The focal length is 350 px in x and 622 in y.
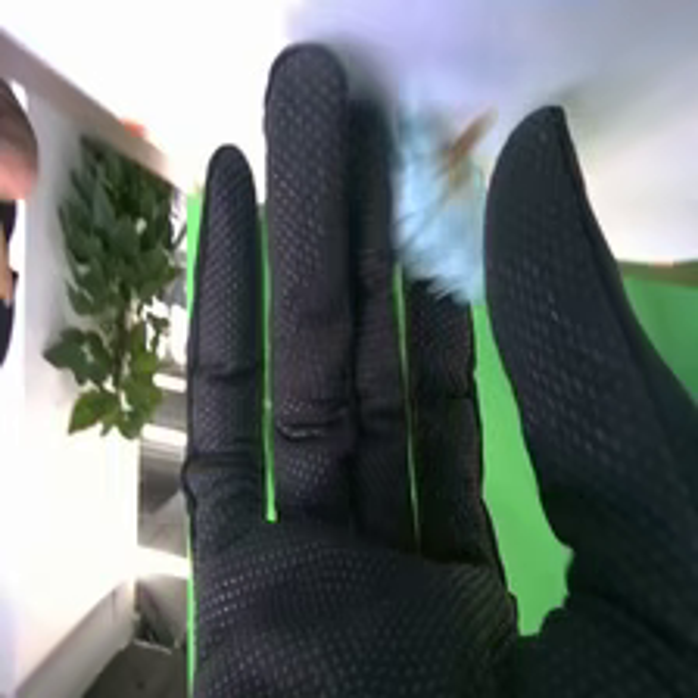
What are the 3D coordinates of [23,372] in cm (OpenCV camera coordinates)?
(-200.9, 8.8, 213.1)

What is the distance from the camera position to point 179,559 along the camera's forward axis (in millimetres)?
2872

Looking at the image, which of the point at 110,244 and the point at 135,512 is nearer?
the point at 110,244

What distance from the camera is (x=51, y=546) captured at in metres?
2.332

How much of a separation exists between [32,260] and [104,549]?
1330mm

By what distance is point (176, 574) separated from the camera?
2859 millimetres

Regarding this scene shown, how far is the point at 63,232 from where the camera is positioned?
2308 mm

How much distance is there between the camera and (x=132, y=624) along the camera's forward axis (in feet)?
9.572

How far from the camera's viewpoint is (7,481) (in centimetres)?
207.6

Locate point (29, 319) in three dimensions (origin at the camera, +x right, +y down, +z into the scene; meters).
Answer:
(-1.991, -0.095, 2.151)

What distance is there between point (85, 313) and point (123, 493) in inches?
38.71

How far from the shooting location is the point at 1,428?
2.044 meters

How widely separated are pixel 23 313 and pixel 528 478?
2.772m

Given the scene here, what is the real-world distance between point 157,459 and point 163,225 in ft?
4.392

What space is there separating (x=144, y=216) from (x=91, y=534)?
4.642ft

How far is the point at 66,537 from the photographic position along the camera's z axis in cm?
242.9

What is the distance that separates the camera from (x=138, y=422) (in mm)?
2523

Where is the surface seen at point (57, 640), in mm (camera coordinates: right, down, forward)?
(-2022, 1133, 2396)

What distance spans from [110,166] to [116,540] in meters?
1.687
